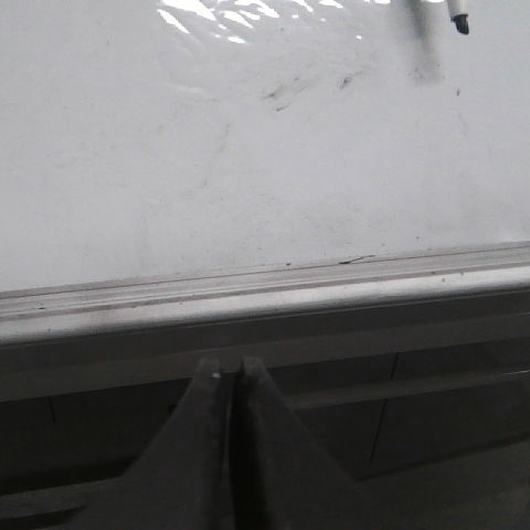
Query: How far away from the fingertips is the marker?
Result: about 0.196 m
